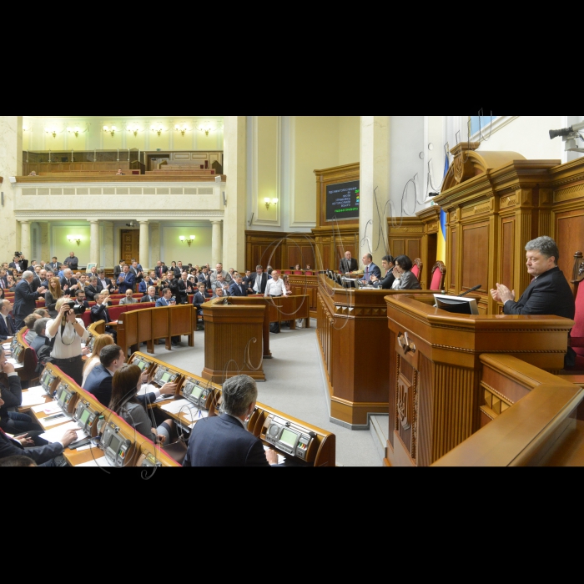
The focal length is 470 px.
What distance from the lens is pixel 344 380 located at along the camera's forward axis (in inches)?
173

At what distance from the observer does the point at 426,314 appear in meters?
2.08

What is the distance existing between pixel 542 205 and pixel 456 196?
1.84m

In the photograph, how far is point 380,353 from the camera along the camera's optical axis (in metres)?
4.35

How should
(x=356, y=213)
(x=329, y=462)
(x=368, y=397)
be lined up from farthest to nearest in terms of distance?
(x=356, y=213), (x=368, y=397), (x=329, y=462)

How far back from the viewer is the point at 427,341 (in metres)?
2.09

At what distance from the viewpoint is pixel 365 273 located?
770 centimetres

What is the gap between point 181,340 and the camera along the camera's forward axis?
9.32 meters

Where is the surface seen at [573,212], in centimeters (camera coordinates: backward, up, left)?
(-396, 67, -237)

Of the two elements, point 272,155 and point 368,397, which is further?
point 272,155

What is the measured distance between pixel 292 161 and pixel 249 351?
1251cm

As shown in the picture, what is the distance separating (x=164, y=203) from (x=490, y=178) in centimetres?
1395

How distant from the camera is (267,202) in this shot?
17234 mm

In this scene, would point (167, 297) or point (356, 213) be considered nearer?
point (167, 297)

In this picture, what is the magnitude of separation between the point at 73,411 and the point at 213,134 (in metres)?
20.8

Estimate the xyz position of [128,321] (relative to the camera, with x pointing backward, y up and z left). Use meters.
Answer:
(-7.25, -0.46, 2.51)

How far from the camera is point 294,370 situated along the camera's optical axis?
668cm

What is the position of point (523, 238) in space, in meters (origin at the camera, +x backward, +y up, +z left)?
(-4.36, 0.50, -2.14)

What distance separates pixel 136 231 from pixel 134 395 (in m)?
18.6

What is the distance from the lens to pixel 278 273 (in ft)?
34.0

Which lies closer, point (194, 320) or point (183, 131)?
point (194, 320)

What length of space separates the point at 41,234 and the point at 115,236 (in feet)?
10.4

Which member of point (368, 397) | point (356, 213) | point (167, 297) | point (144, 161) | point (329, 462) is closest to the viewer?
point (329, 462)
